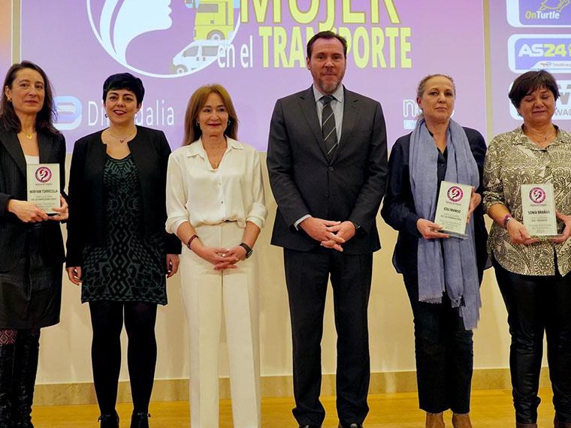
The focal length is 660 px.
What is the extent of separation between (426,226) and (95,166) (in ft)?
5.04

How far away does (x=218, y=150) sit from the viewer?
3109mm

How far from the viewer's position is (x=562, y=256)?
2.75m

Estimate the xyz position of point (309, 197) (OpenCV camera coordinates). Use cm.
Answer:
(11, -7, 298)

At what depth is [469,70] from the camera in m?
4.16

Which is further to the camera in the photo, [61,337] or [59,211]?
[61,337]

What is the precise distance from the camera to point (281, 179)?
3008mm

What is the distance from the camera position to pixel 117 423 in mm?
3139

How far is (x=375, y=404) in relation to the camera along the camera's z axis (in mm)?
3842

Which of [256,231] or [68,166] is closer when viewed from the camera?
[256,231]

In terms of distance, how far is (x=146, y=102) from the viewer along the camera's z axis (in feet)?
13.2

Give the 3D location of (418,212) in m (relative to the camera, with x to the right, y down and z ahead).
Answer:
(0.60, -0.01, 3.00)

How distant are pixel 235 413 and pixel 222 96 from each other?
146 cm

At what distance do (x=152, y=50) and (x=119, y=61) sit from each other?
21cm

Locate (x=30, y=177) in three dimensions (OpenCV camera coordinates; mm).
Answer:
(-1065, -152, 2771)

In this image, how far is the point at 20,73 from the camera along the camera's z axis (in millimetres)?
2941

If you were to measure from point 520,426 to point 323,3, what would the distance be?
268 centimetres

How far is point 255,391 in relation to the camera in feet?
9.84

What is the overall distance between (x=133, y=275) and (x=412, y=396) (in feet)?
6.42

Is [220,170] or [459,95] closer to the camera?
[220,170]

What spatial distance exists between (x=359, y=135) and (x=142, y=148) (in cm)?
103
